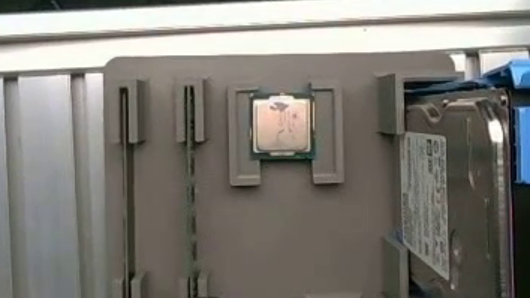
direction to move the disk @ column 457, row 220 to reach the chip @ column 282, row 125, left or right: left
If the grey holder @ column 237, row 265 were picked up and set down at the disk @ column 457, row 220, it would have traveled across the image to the right.
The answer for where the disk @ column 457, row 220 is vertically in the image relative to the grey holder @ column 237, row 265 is up.
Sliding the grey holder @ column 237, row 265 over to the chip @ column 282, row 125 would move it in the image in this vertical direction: up.
